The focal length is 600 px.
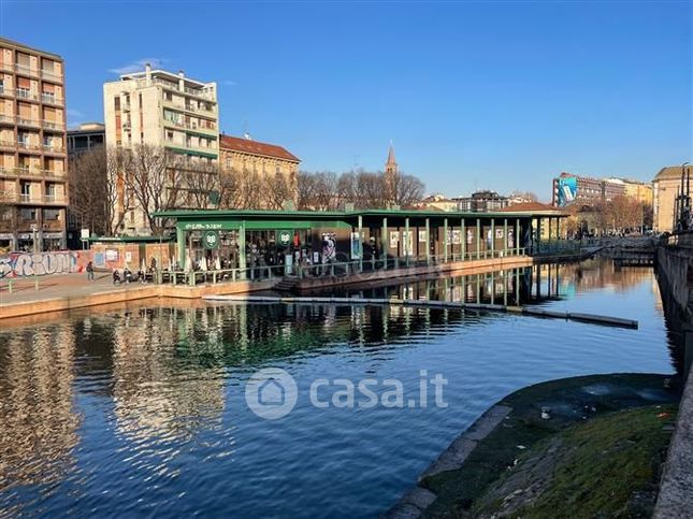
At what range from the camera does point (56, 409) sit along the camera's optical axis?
15516 millimetres

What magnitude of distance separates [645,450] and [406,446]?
19.1ft

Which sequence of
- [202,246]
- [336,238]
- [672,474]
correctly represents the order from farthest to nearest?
[336,238] → [202,246] → [672,474]

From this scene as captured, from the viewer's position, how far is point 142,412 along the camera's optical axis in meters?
15.3

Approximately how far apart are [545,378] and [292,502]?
10.3 metres

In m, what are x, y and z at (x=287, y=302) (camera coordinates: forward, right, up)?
(36.69, -3.62, -2.63)

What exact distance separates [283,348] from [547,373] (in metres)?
9.83

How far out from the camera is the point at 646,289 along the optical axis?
46.4 meters

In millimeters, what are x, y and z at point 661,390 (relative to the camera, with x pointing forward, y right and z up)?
(15234, 7997, -3330)

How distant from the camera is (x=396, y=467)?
11.5 metres

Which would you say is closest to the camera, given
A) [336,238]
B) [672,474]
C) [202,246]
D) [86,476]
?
[672,474]

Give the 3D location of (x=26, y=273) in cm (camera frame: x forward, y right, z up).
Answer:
(4659, -2488, -109)

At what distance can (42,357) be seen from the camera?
21781mm

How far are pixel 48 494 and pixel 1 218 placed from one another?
2353 inches

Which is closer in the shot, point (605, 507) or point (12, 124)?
point (605, 507)

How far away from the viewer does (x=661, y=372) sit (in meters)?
19.0

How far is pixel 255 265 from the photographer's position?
45.9 meters

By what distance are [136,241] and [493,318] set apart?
30.6 metres

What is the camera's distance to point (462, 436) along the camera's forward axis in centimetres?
1214

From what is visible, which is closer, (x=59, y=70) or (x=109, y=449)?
(x=109, y=449)

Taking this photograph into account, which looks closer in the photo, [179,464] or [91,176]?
[179,464]

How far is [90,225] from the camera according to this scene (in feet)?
236

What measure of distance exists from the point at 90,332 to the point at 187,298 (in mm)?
12108
